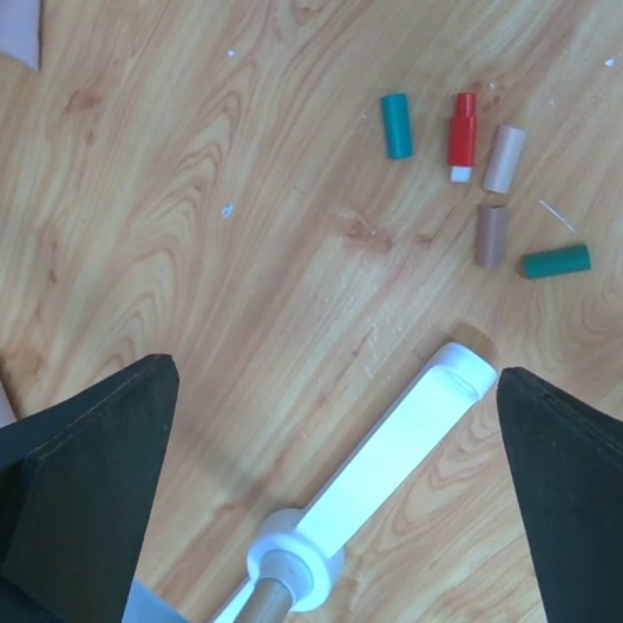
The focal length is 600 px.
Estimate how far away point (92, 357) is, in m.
0.395
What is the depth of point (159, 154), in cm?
33.9
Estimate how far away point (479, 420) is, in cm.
33.0
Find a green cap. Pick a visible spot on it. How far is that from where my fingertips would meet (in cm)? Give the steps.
Where the fingertips would meet: at (333, 371), depth ≈ 14.9 cm
Green cap: at (396, 114), depth ≈ 28.6 cm
Forward = object depth - fingertip depth = 28.6 - 14.9 = 13.7 cm
Right of the fingertips ≈ 3.0 cm
Down from the fingertips ≈ -10.6 cm
Straight-line distance = sqrt(forward^2 + right^2 + down^2) = sqrt(13.7^2 + 3.0^2 + (-10.6)^2) = 17.6 cm
